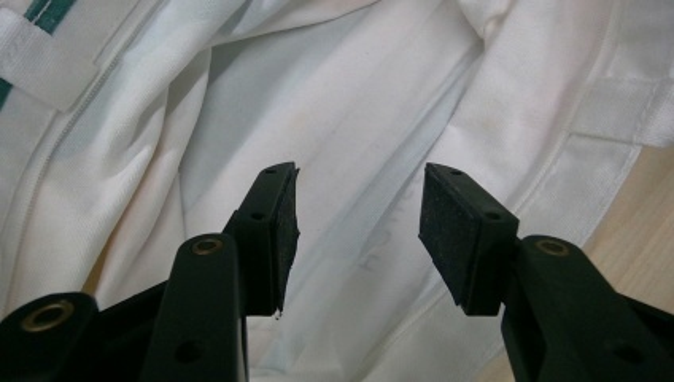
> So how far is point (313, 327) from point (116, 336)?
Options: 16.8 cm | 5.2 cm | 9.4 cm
9.4 cm
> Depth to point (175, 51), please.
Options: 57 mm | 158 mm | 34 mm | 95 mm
158 mm
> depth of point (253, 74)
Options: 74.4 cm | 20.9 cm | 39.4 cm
20.9 cm
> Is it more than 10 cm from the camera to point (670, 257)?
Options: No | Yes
Yes
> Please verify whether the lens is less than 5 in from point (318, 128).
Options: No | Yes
No
